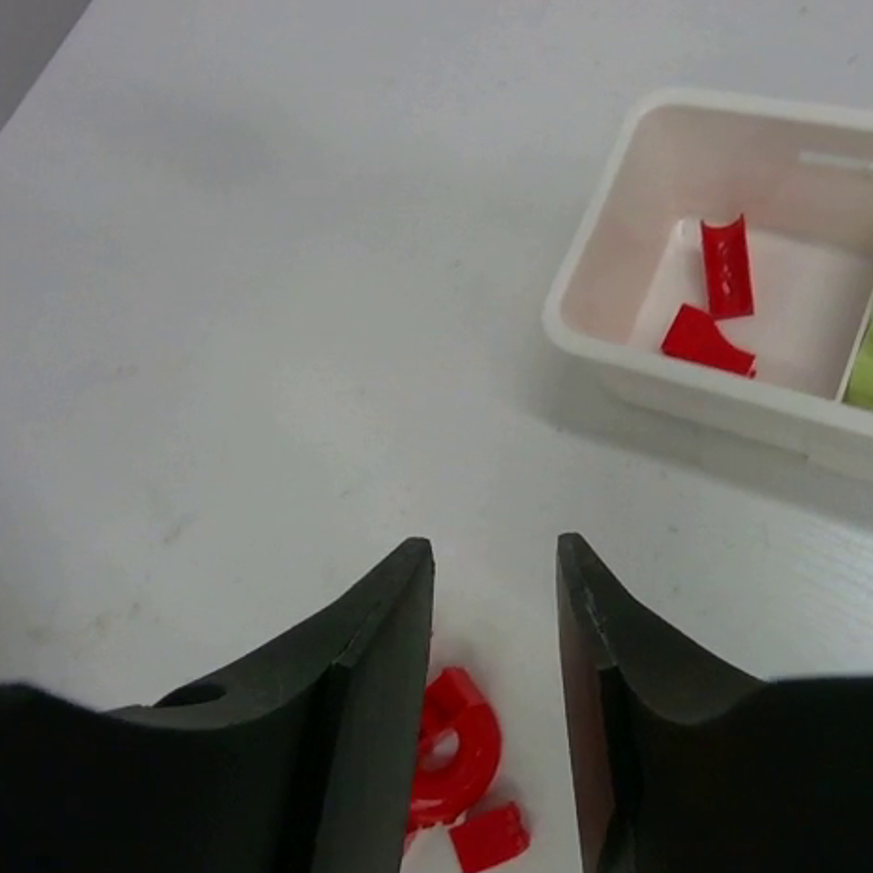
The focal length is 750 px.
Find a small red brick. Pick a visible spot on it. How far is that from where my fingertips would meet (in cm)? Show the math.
Where the fingertips would meet: pixel (494, 552), depth ≈ 14.9 cm
Small red brick: pixel (489, 840), depth ≈ 23.9 cm
Forward = object depth - fingertip depth = 23.9 - 14.9 = 9.0 cm
Right of the fingertips ≈ -0.5 cm
Down from the fingertips ≈ 10.5 cm
Distance = sqrt(forward^2 + right^2 + down^2) = sqrt(9.0^2 + (-0.5)^2 + 10.5^2) = 13.8 cm
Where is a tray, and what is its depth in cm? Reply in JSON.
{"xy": [564, 310], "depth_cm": 23.2}
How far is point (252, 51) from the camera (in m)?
0.399
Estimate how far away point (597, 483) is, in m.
0.274
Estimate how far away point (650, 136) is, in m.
0.246
